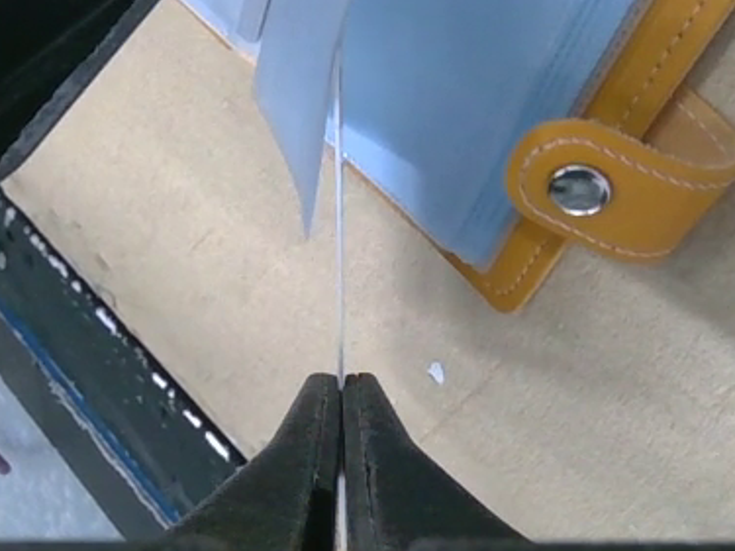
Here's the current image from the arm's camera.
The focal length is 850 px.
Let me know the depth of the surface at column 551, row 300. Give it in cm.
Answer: It's about 18.2 cm away.
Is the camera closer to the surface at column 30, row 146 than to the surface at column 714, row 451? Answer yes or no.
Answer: yes
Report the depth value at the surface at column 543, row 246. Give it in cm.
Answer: Around 17.3 cm.
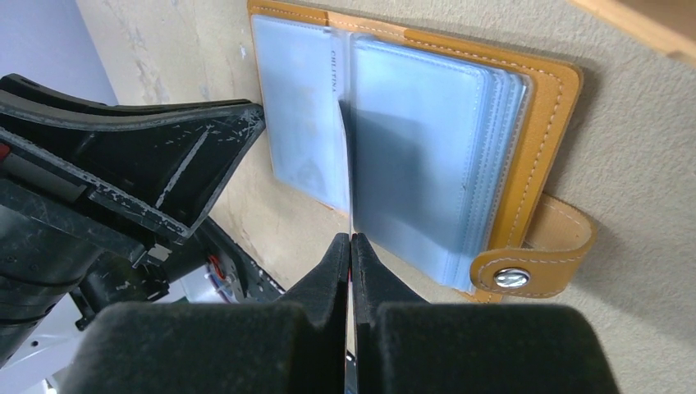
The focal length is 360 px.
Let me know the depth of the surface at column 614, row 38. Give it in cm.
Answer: It's about 8.5 cm away.
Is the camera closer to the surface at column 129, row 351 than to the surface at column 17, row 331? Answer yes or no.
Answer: yes
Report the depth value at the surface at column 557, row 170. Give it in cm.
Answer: Around 10.9 cm.
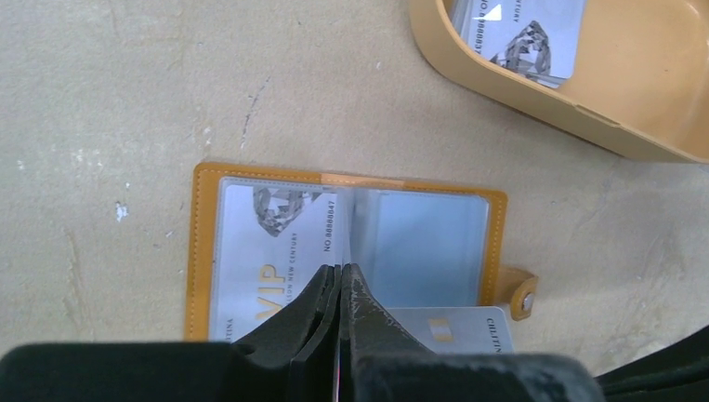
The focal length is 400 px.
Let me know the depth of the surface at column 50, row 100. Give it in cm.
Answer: It's about 17.3 cm away.
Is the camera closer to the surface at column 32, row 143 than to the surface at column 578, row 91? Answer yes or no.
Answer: yes
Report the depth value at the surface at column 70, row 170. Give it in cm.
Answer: Around 17.7 cm.
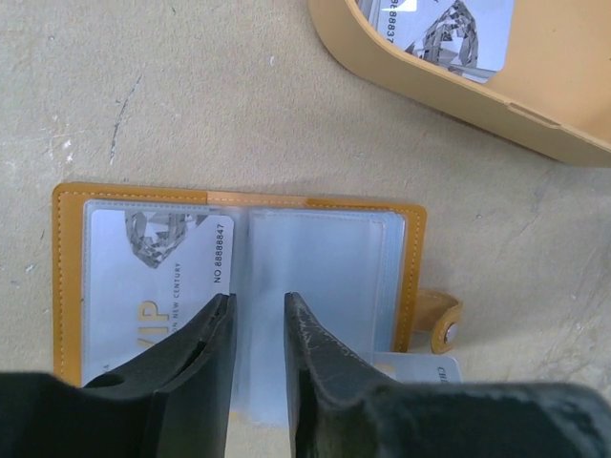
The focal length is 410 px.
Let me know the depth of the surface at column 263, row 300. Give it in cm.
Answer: It's about 17.2 cm away.
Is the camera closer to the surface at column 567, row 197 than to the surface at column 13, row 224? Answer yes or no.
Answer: no
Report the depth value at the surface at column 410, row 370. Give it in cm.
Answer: Around 14.5 cm.
